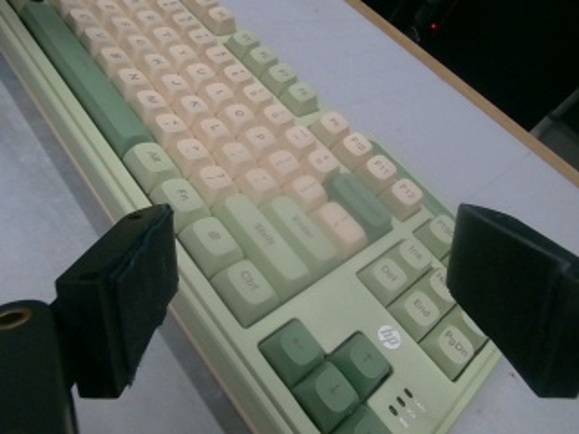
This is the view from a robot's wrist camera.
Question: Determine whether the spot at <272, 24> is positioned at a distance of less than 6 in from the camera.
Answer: No.

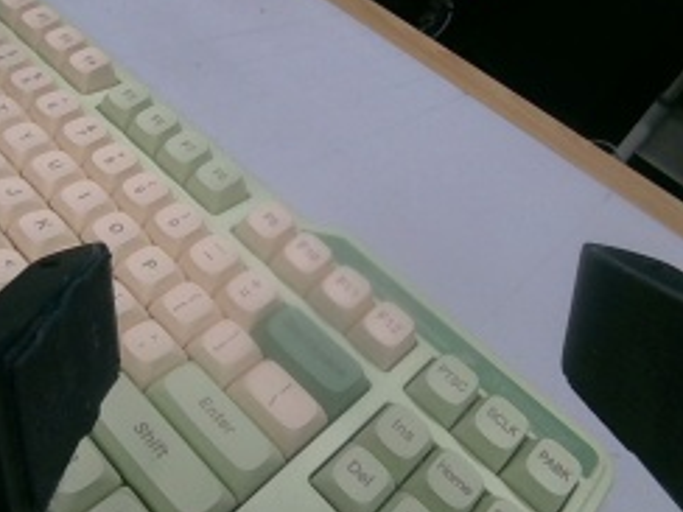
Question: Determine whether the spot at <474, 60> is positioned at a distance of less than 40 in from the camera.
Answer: No.

